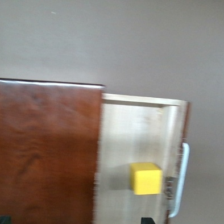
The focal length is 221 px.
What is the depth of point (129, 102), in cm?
43.0
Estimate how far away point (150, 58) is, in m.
0.532
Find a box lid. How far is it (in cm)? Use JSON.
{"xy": [14, 170], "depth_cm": 35.1}
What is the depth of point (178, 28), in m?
0.521
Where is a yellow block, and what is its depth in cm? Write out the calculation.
Pixel: (145, 177)
Edges: (130, 178), (162, 178)
Apparent size = 162 − 130 = 32 px
Physical size ≈ 6.1 cm
Depth = focal length × physical size ÷ apparent size = 221 × 6.1 ÷ 32 = 42.1 cm
